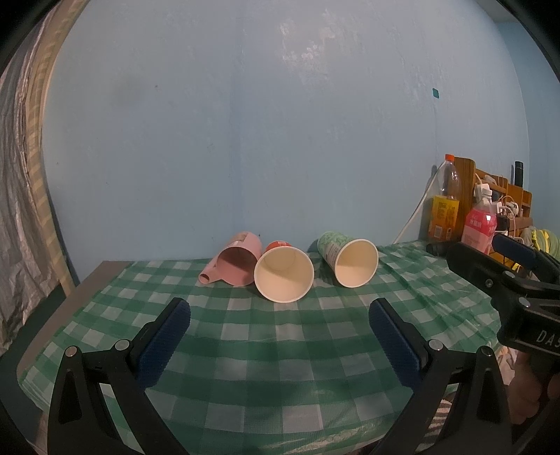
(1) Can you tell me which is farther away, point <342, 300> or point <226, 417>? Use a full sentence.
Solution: Ranking point <342, 300> and point <226, 417> by depth, the farther comes out as point <342, 300>.
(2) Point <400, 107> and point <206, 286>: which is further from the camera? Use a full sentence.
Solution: Of point <400, 107> and point <206, 286>, the more remote from the camera is point <400, 107>.
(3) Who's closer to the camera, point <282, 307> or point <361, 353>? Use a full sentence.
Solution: Of point <282, 307> and point <361, 353>, the lower depth value goes to point <361, 353>.
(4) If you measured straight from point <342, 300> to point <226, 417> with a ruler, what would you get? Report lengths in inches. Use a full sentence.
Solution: The distance of point <342, 300> from point <226, 417> is about 9.4 in.
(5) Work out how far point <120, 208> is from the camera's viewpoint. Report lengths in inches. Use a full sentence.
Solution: The distance between the lens and point <120, 208> is 15.0 in.
